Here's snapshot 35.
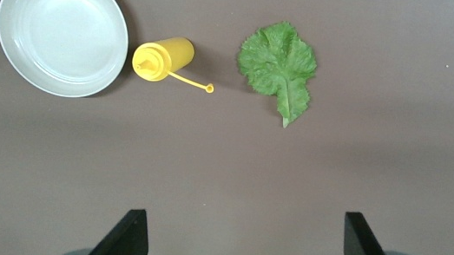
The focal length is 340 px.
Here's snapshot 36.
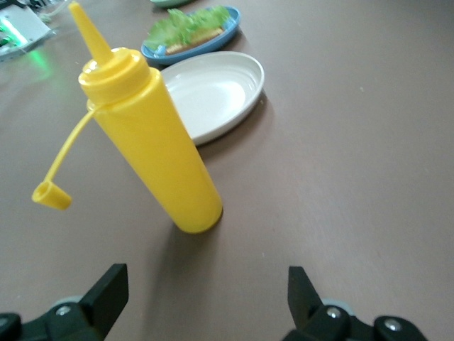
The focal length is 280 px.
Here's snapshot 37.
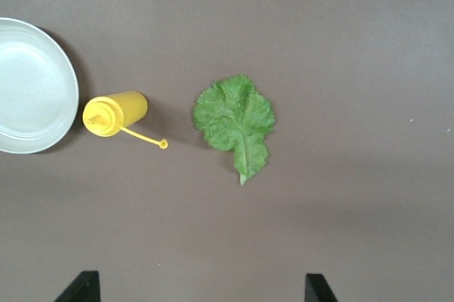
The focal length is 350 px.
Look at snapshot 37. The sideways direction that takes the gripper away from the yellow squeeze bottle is right.
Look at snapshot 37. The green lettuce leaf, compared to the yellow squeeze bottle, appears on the right side in the image.
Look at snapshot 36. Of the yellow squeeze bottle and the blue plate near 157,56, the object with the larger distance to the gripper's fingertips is the blue plate.
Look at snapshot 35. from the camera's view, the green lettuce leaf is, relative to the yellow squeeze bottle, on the right.
